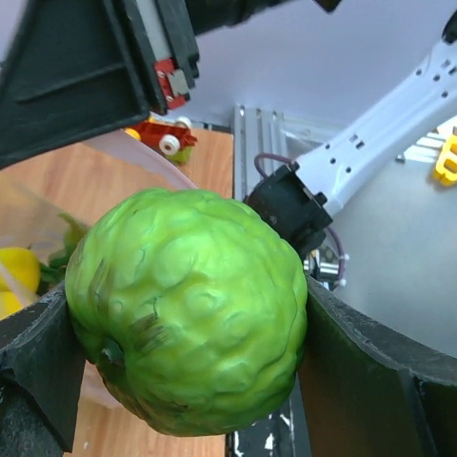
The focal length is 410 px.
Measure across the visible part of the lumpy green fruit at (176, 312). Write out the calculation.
Physical size ≈ 6.3 cm
Edge pixels: (70, 312), (305, 312)
Size in the image = 305 − 70 = 235 px
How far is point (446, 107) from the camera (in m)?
0.385
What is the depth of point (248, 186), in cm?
62.9
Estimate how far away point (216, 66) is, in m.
0.676
